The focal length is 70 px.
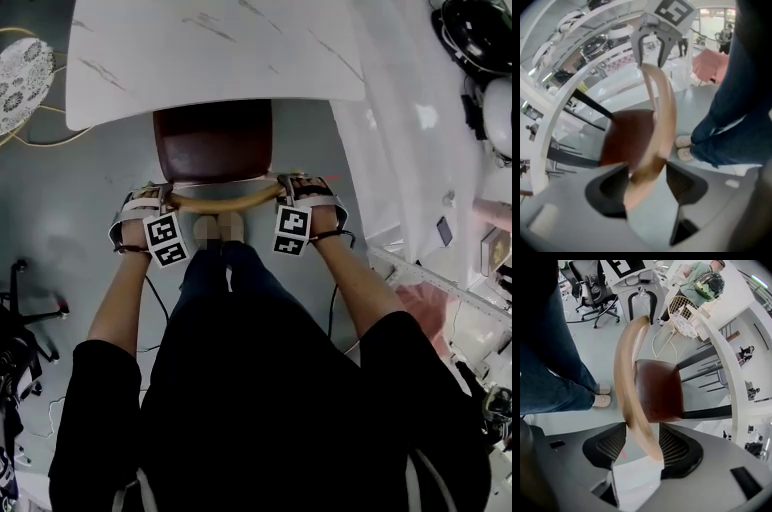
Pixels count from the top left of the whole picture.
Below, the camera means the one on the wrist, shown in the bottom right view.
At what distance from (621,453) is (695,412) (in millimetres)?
802

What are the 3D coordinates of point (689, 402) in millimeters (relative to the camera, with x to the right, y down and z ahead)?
(647, 239, 1020)

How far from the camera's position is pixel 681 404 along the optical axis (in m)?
0.423

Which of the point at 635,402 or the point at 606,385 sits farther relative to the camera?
the point at 606,385

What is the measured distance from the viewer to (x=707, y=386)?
129.7 centimetres

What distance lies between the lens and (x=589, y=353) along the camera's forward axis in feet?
2.338

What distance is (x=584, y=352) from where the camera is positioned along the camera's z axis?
2.263 feet

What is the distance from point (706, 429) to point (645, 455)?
115.2 centimetres

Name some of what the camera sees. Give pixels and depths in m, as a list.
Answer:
- backrest (633, 393): 0.101 m

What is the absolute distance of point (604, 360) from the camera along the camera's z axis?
2.515 ft

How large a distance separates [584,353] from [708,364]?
241.3 centimetres

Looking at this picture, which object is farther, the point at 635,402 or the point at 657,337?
the point at 657,337

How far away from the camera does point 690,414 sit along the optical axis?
402 mm

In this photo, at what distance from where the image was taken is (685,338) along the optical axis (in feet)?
4.716

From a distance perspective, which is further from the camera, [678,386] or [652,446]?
[678,386]

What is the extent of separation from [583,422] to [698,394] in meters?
1.668

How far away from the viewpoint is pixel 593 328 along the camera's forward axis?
2.533 feet

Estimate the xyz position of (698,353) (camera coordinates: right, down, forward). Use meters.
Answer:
(0.308, -0.190, 0.365)
